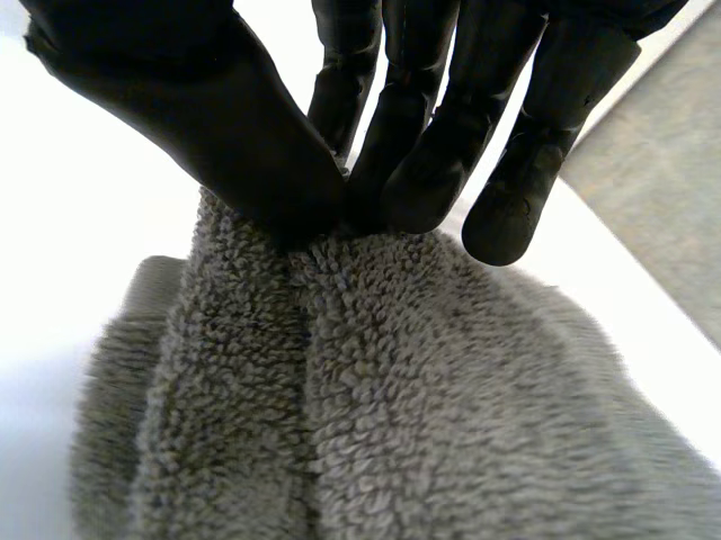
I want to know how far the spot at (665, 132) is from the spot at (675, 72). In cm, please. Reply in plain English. Roughly 10.2 cm.
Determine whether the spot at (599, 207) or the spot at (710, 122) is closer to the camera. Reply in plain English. Pretty sure it's the spot at (710, 122).
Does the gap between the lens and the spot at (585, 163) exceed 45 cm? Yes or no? Yes
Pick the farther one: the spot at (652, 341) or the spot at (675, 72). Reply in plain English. My answer is the spot at (675, 72).
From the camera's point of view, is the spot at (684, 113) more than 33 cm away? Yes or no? Yes
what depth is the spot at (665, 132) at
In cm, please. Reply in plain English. It's about 69.3 cm away.
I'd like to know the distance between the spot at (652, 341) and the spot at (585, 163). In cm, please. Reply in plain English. The distance is about 46.9 cm.
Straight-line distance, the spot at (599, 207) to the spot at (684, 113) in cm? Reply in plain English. About 18.0 cm, straight-line.
